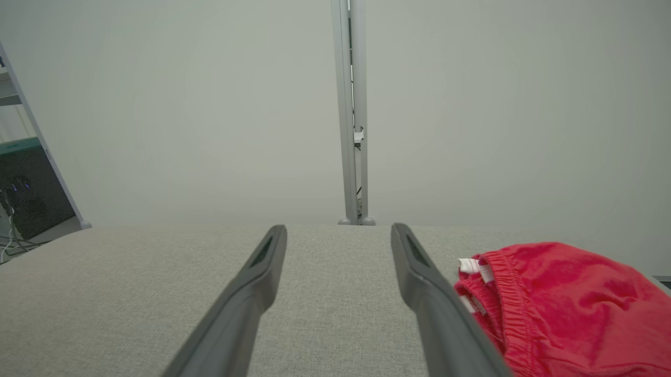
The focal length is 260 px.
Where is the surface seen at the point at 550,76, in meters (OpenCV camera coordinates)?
(0.493, -0.303, 0.558)

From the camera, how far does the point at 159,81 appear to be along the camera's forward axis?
26.97 inches

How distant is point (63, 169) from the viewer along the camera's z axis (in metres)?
0.827

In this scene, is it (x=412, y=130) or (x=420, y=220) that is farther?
(x=420, y=220)

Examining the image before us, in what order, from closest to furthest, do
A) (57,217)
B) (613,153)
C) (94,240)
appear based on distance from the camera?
(94,240) → (613,153) → (57,217)

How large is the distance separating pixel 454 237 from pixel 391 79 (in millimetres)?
426

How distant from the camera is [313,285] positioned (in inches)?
12.39

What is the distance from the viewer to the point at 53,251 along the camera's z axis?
484 mm

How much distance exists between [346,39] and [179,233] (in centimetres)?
57.3

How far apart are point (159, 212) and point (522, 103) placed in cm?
109.2

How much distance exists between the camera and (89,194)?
0.857m

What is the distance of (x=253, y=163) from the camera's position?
748 millimetres

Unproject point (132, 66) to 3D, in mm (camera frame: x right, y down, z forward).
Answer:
(-544, -387, 676)

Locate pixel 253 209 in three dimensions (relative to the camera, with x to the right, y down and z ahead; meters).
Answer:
(-0.251, -0.001, 0.804)

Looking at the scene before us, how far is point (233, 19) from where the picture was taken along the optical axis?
61.1cm

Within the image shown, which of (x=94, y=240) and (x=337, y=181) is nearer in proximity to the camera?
(x=94, y=240)

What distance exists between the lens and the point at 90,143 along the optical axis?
0.779 metres

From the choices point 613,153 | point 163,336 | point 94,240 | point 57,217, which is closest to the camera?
point 163,336

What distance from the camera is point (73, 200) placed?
87.5 centimetres

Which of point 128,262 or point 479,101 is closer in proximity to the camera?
point 128,262

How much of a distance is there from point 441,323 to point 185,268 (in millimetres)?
394

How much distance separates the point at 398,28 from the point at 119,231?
0.768 metres

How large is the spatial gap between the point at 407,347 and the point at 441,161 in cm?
55.9
